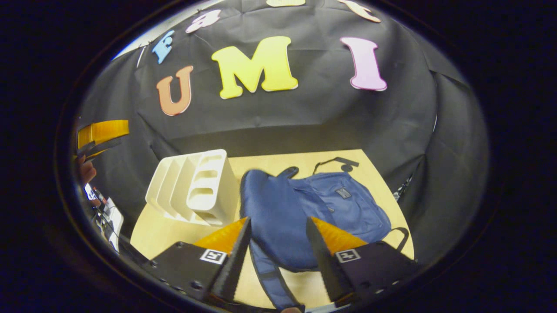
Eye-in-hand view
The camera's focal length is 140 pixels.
camera range to the surface at (368, 128):
54.6 centimeters
farther item, the bookshelf at (196, 187) vs the surface at (206, 157):
the surface at (206, 157)
direct distance the bookshelf at (196, 187)–the surface at (368, 128):
75.7 centimeters
depth of the surface at (217, 73):
48.5 centimeters
sensor-to-surface at (198, 101) distance:
58.3 centimeters
the surface at (299, 113) vs the surface at (189, 203) nearer:
the surface at (189, 203)
the surface at (290, 161) depth value:
68.6 centimeters
